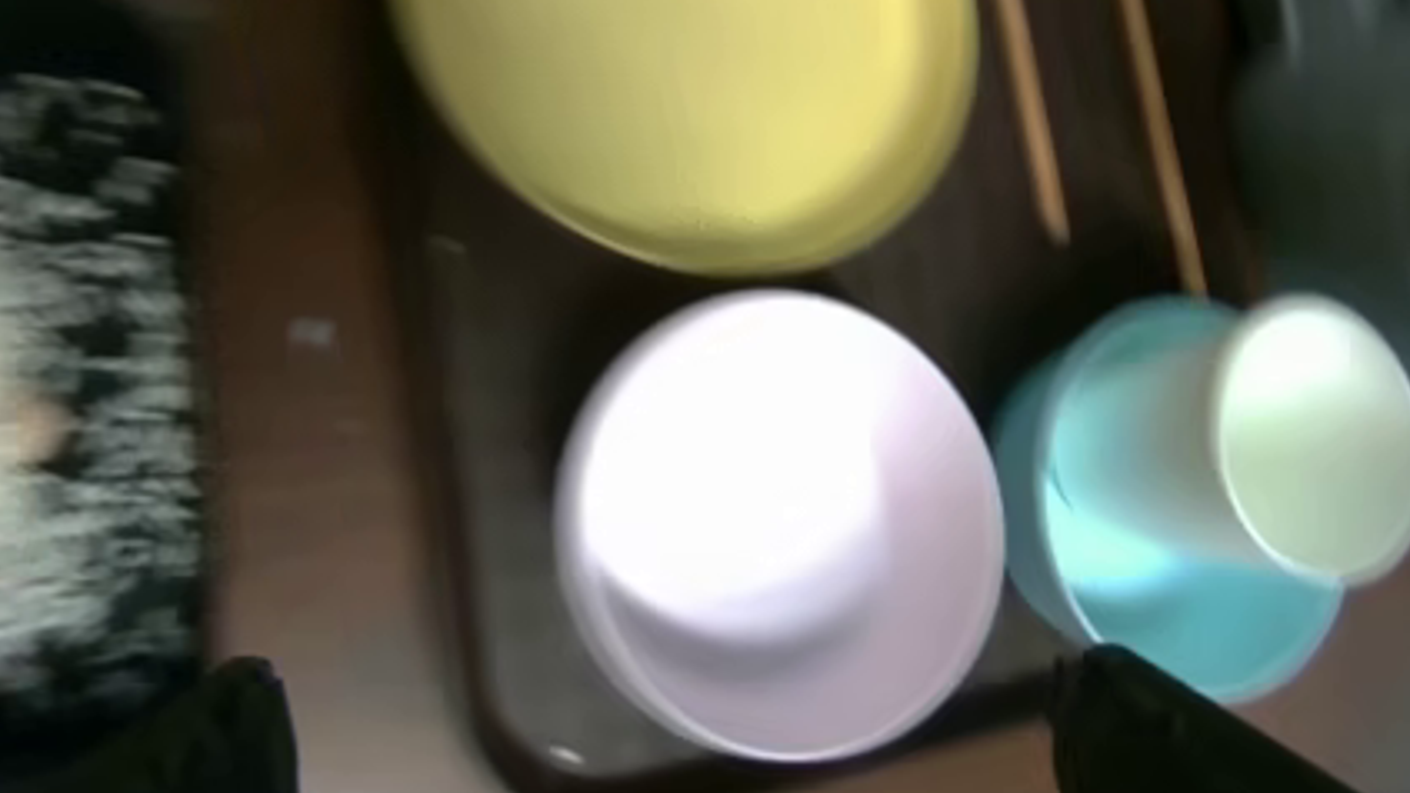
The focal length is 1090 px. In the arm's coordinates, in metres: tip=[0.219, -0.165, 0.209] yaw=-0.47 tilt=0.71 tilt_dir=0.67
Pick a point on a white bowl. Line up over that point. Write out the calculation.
White bowl: at (778, 518)
Going straight down, the gripper lands at: (393, 574)
Offset right in the picture ≈ 0.106 m
Offset up in the picture ≈ 0.016 m
Picture right, in the arm's axes = (cos(yaw), sin(yaw)) = (cos(-0.47), sin(-0.47)) = (0.892, -0.453)
Picture up, in the arm's axes = (-sin(yaw), cos(yaw)) = (0.453, 0.892)
Move = offset right × picture right + offset up × picture up = 0.106 × (0.892, -0.453) + 0.016 × (0.453, 0.892) = (0.102, -0.034) m
New position = tip + move = (0.219, -0.165) + (0.102, -0.034) = (0.321, -0.199) m
Distance to move = √(0.102² + (-0.034)²) = 0.108 m
Lined up already (within 0.02 m)? 0.108 ≥ 0.02, so no
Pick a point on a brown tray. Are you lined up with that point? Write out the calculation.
Brown tray: at (528, 304)
Going straight down, the gripper lands at: (393, 574)
Offset right in the picture ≈ 0.034 m
Offset up in the picture ≈ 0.077 m
Picture right, in the arm's axes = (cos(yaw), sin(yaw)) = (cos(-0.47), sin(-0.47)) = (0.892, -0.453)
Picture up, in the arm's axes = (-sin(yaw), cos(yaw)) = (0.453, 0.892)
Move = offset right × picture right + offset up × picture up = 0.034 × (0.892, -0.453) + 0.077 × (0.453, 0.892) = (0.065, 0.053) m
New position = tip + move = (0.219, -0.165) + (0.065, 0.053) = (0.284, -0.112) m
Distance to move = √(0.065² + 0.053²) = 0.084 m
Lined up (within 0.02 m)? 0.084 ≥ 0.02, so no
